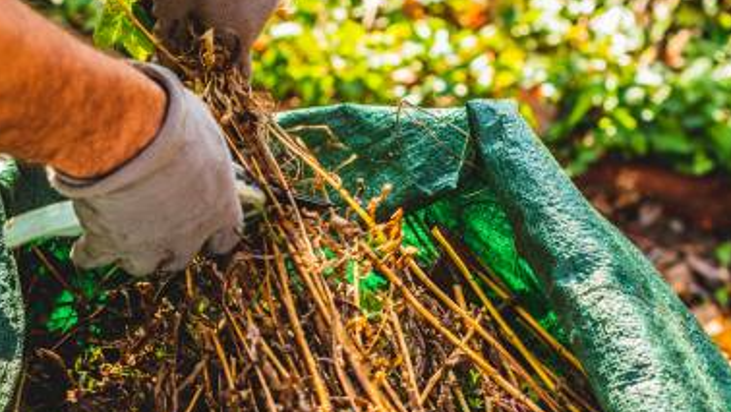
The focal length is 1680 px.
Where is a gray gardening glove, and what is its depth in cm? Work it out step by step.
Pixel: (161, 194)
Endpoints: (93, 267), (215, 120)
Size in the image = sqrt((215 - 93)**2 + (267 - 120)**2) = 191 px
Physical size ~ 10.5 cm
Distance from the camera = focal length * physical size / size in the image = 1680 * 10.5 / 191 = 92.4 cm
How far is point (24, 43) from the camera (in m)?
0.821
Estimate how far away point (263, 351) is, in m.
0.940
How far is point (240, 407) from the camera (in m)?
0.932
